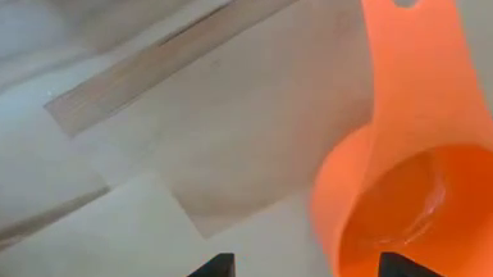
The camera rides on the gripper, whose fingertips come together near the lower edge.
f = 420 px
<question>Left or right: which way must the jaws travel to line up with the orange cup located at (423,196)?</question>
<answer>To grasp the orange cup located at (423,196), the jaws have to slide right.</answer>
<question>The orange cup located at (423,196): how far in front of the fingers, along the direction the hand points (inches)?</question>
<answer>The remaining forward travel before the fingers are even with the orange cup located at (423,196) is 3.7 in.</answer>
